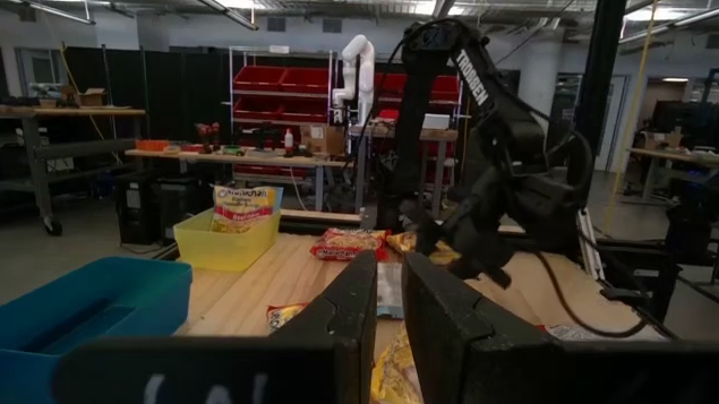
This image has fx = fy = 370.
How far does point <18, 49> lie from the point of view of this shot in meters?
about 4.00 m
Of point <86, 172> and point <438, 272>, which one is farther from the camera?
point <86, 172>
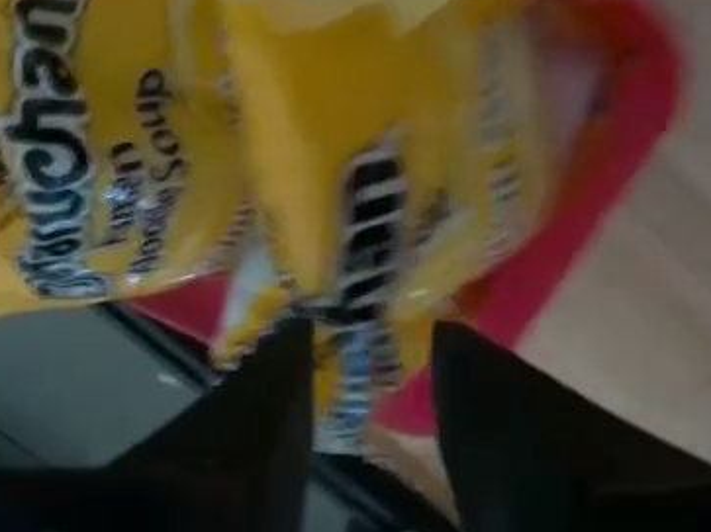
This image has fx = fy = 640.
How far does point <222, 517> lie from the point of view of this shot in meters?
about 0.05 m
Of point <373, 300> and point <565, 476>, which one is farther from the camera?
point <373, 300>
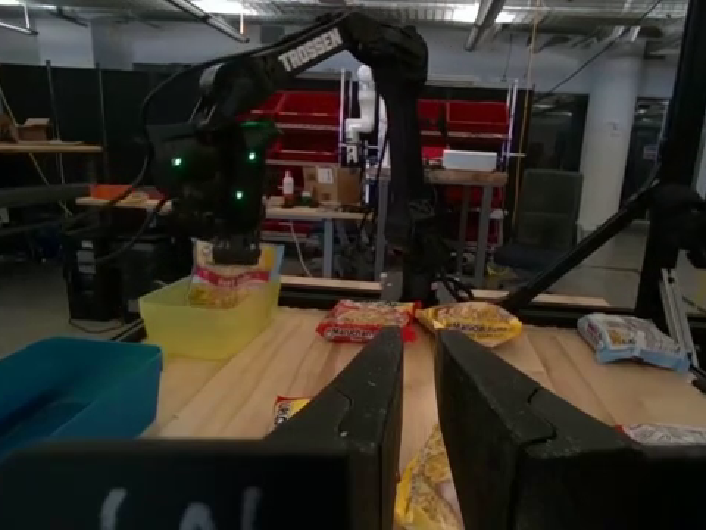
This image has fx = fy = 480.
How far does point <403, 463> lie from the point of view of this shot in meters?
about 0.40 m
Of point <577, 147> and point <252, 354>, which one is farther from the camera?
point <577, 147>
